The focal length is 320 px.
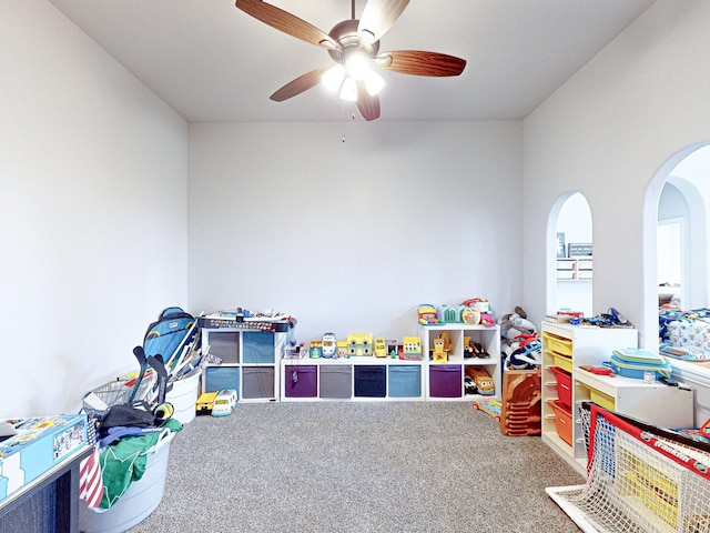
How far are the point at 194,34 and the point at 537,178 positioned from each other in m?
3.06

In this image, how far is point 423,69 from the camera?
171 centimetres

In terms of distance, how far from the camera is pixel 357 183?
3.32m

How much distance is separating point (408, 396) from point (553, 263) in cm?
183

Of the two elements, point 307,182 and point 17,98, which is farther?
point 307,182

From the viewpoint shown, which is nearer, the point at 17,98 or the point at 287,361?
the point at 17,98

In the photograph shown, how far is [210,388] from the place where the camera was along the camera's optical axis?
2.94m

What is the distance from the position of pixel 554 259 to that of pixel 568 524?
209 centimetres

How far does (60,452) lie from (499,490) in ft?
6.62

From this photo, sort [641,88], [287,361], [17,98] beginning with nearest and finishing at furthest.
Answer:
[17,98]
[641,88]
[287,361]

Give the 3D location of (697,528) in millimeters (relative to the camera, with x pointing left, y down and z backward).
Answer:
(-1299, 992, -1203)

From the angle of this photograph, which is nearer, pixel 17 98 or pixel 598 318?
pixel 17 98

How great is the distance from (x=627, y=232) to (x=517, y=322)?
4.40 ft

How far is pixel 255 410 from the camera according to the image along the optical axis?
2.76 metres

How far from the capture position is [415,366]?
9.74 ft

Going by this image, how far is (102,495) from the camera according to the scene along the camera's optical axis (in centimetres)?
130

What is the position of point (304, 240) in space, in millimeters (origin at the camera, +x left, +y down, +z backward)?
(529, -273, -3324)

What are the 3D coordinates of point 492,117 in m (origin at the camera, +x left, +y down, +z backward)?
(-1.40, -1.53, -3.24)

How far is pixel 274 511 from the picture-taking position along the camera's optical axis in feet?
5.27

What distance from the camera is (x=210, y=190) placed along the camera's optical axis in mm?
3316

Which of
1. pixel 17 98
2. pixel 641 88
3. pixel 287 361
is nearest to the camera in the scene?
pixel 17 98

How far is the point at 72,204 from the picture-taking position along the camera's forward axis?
193 cm

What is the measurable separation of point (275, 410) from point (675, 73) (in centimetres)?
351
